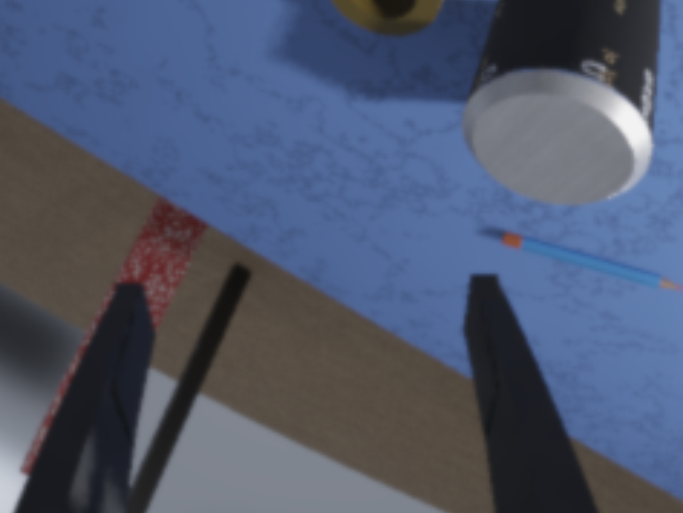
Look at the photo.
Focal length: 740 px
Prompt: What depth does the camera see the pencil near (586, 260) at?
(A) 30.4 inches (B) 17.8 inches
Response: (B) 17.8 inches

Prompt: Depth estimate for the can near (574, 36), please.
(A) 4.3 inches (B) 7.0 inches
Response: (B) 7.0 inches

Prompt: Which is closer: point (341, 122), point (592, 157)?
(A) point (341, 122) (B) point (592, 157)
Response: (B) point (592, 157)

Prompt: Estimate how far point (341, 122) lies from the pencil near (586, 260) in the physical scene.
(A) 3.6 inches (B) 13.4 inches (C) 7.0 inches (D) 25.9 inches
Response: (C) 7.0 inches

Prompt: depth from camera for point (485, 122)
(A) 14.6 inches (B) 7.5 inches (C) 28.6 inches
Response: (B) 7.5 inches

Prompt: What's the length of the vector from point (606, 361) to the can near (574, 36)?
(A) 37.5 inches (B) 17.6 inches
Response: (B) 17.6 inches

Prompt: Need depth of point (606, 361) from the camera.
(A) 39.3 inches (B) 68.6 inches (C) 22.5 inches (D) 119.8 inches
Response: (C) 22.5 inches

